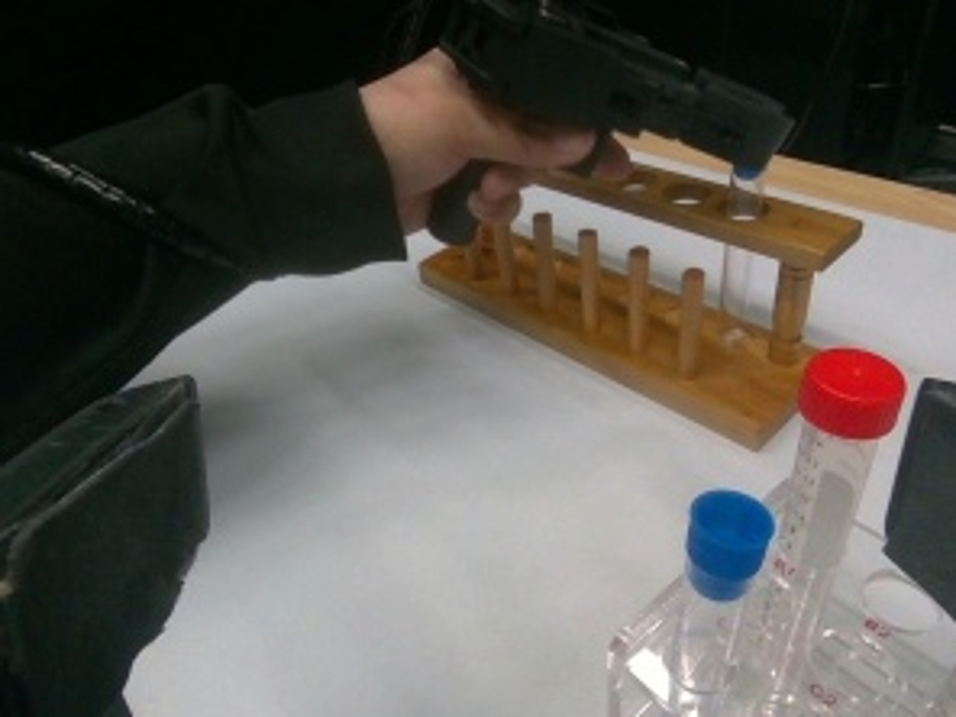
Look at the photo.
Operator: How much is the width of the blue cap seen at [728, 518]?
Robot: 1.5cm
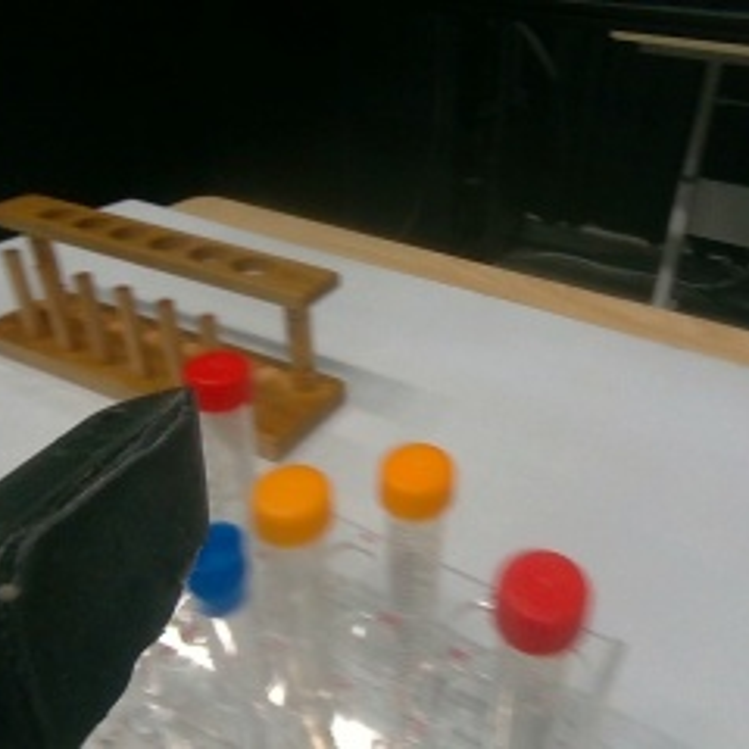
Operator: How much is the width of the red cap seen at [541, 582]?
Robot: 1.9cm
